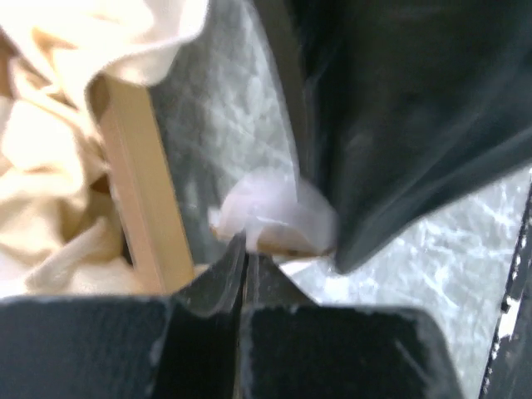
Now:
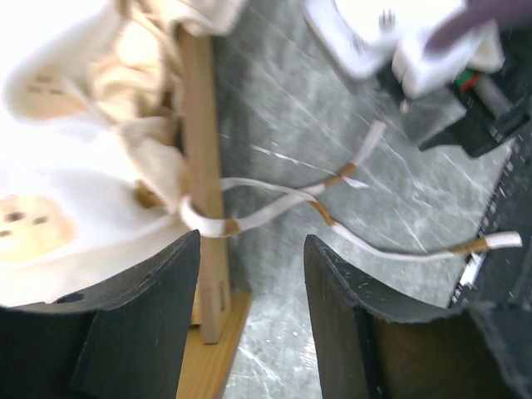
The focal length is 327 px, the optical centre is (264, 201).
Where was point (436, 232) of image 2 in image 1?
[463, 280]
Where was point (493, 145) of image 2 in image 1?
moved
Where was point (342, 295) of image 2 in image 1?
on the gripper
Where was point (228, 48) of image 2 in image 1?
[177, 96]
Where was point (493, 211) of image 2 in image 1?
[525, 246]
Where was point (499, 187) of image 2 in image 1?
[528, 217]
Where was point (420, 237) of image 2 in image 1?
[444, 289]
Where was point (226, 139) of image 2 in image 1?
[192, 208]
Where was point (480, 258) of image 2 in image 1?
[518, 302]
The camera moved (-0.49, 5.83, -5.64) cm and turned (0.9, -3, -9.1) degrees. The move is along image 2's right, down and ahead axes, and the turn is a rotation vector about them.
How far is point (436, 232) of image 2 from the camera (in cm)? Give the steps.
In image 1: (463, 280)
Lens distortion: small
Corrected for the turn = (463, 280) rotated by (-0.9, 3, 9.1) degrees = (472, 321)
Parallax in y = 321 - 232 = 89 px
Pixels from centre = 321 - 201 = 120 px
Depth = (focal length * move down - pixels from centre * move ahead) / parallax = (327 * 5.83 - 120 * (-5.64)) / 89 = (1906.41 - (-676.8)) / 89 = 2583.21 / 89 = 29.0 cm
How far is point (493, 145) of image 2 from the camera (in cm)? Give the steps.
In image 1: it moved, so can't triangulate
Depth by eye ≈ 15.5 cm
